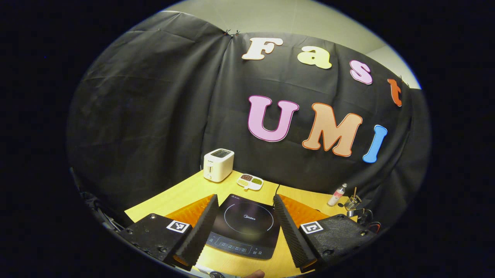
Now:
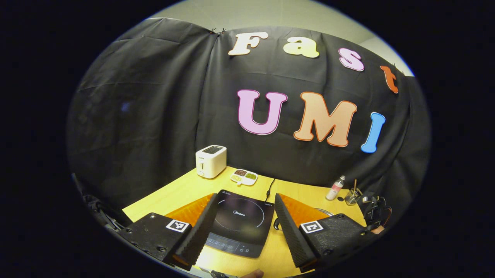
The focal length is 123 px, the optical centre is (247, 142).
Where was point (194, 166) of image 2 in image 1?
[199, 169]
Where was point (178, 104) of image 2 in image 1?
[188, 104]
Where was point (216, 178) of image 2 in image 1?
[223, 182]
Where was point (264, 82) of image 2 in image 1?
[277, 89]
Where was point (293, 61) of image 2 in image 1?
[306, 70]
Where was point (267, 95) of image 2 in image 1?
[279, 103]
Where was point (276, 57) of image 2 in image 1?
[289, 65]
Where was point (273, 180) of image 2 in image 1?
[278, 185]
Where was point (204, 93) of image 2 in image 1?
[215, 95]
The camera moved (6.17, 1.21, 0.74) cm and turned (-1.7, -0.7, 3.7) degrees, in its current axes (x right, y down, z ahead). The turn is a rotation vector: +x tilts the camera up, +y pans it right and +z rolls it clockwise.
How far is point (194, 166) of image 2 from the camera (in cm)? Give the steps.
In image 1: (199, 169)
Lens distortion: too large to triangulate
Estimated depth ≈ 87.0 cm
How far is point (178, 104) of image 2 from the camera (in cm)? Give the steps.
In image 1: (188, 104)
Lens distortion: too large to triangulate
Estimated depth ≈ 66.0 cm
